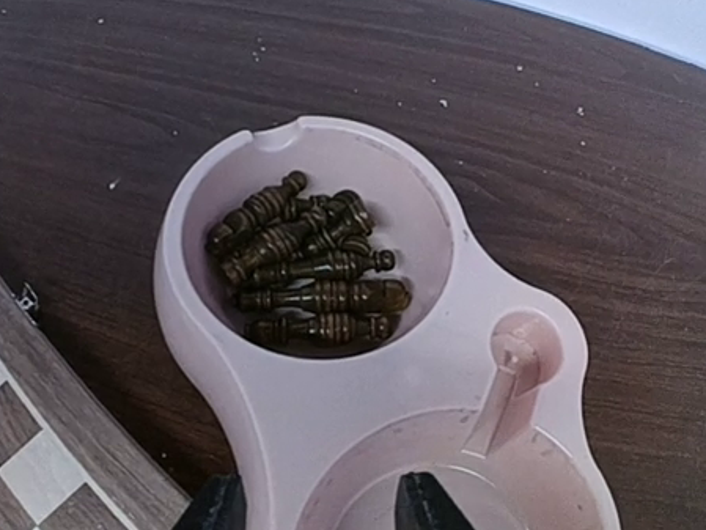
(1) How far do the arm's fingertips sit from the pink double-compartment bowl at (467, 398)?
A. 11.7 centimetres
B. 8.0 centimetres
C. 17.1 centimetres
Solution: A.
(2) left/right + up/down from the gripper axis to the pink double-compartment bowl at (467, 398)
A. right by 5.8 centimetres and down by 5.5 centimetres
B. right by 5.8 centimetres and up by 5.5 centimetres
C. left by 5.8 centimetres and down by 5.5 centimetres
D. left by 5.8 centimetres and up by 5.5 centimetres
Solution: A.
